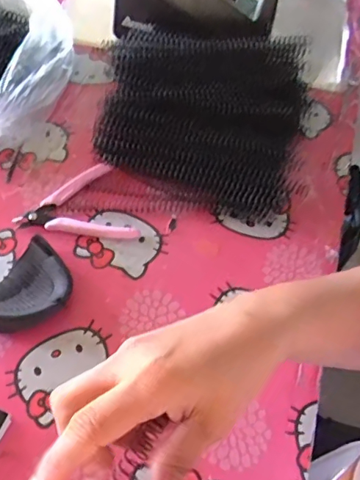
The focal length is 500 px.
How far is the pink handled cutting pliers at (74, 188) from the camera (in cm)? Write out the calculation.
Edge pixels: (12, 220), (140, 236)
Physical size across the view ~ 13.2 cm
Apparent size = sqrt((140 - 12)**2 + (236 - 220)**2) = 129 px
Depth = focal length * physical size / apparent size = 500 * 13.2 / 129 = 51.2 cm
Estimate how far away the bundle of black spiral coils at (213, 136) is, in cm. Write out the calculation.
Edge pixels: (96, 122), (301, 122)
Physical size across the view ~ 23.1 cm
Apparent size = 301 - 96 = 205 px
Depth = focal length * physical size / apparent size = 500 * 23.1 / 205 = 56.3 cm
